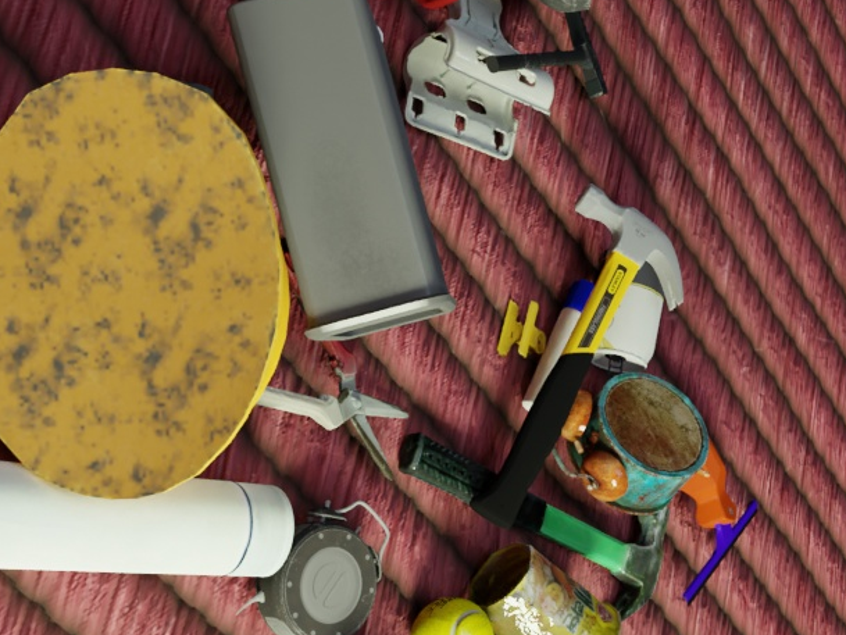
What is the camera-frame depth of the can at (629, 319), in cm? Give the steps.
Edge pixels: (652, 268), (605, 371)
Physical size parallel to the image plane ≈ 10.7 cm
Size in pixels = √((652 − 605)² + (371 − 268)²) = 113 px
Focal length ≈ 1270 px
Depth = focal length × physical size ÷ size in pixels = 1270 × 10.7 ÷ 113 = 120.3 cm
